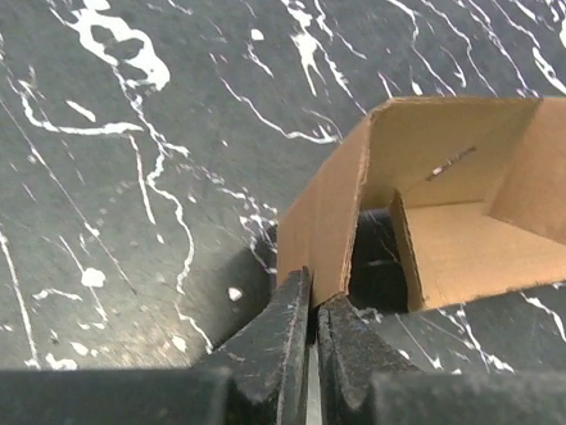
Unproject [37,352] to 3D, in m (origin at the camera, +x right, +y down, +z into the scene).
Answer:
(-0.075, 0.043, 0.157)

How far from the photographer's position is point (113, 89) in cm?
20.2

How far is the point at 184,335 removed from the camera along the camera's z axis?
0.17 metres

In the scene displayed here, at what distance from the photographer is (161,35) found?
22.1cm

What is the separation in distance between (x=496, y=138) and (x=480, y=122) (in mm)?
18

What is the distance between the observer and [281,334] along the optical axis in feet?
0.31

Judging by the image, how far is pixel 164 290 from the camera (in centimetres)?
17.9

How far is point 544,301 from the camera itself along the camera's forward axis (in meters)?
0.24

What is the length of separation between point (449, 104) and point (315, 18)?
5.82 inches

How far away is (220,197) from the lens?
201 mm

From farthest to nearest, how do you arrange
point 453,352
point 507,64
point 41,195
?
point 507,64
point 453,352
point 41,195

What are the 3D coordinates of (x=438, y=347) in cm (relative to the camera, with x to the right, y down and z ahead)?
(6.7, 5.8, 21.0)

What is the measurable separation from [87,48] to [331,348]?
170mm

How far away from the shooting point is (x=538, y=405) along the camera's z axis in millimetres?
31

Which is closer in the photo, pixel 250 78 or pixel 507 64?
pixel 250 78

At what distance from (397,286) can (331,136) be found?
0.246 feet

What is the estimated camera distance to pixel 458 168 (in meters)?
0.18

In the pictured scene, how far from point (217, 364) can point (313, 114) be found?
17.1cm

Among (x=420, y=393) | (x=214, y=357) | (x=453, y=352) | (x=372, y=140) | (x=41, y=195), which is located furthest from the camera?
(x=453, y=352)

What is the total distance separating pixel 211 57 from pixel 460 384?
214 millimetres

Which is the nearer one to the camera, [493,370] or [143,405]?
[143,405]

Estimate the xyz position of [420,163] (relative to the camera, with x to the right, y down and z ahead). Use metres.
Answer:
(0.048, -0.017, 0.172)

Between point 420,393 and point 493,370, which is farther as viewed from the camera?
point 493,370
